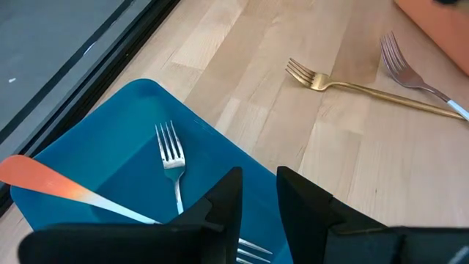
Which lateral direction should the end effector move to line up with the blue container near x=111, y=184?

Left

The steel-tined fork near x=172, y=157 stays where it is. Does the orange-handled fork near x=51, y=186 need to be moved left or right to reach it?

Right

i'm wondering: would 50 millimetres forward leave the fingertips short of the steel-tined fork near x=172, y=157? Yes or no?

Yes

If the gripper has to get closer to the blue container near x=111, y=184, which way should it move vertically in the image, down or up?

Down

